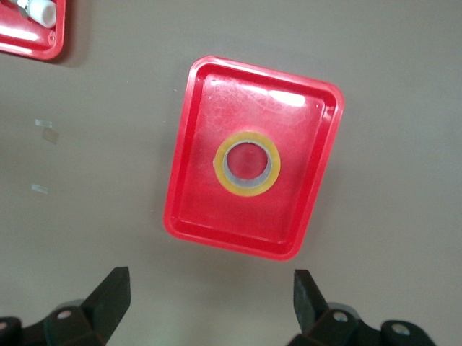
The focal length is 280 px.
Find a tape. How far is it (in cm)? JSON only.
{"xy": [246, 187], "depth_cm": 47.9}
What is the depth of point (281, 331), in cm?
60.3
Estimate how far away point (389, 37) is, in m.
0.461
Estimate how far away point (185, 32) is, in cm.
47.3
